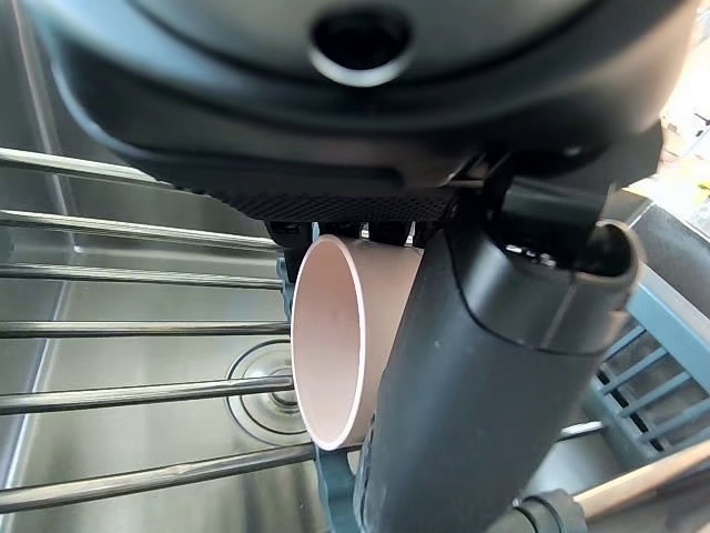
Distance of the spot at pixel (469, 406) from camera < 100mm?
(1) No
(2) Yes
2
Which sits in front relative to the camera, the spot at pixel (211, 46) or the spot at pixel (418, 287)?
(1) the spot at pixel (211, 46)
(2) the spot at pixel (418, 287)
1
Give the 3D distance separating the spot at pixel (418, 287) and the spot at pixel (470, 439).
(1) 17mm
(2) 32mm
2
So is the spot at pixel (470, 439) further from the camera than 130mm, would you say?
(1) Yes
(2) No
2
What distance separates the spot at pixel (462, 184) from the spot at pixel (211, 46)?
(1) 4mm
(2) 44mm
(3) 20mm
(4) 9mm
2
So how far away from us is the spot at pixel (293, 191) in this picture?
(1) 94mm
(2) 63mm
2
Find the distance between the spot at pixel (551, 224) and the camera.
(1) 122mm
(2) 57mm
(3) 27mm
2
